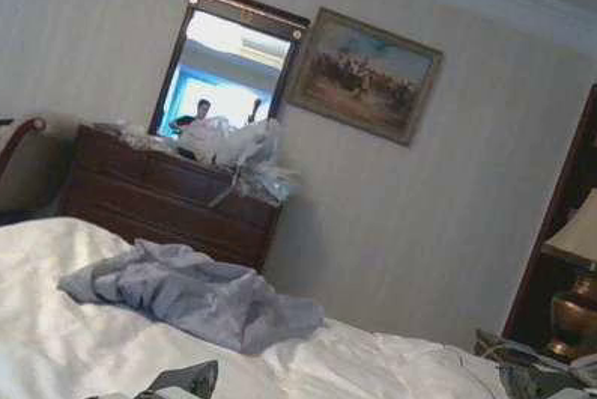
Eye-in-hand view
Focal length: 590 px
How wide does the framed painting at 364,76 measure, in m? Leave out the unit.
0.81
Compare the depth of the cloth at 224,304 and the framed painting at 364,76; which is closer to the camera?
cloth
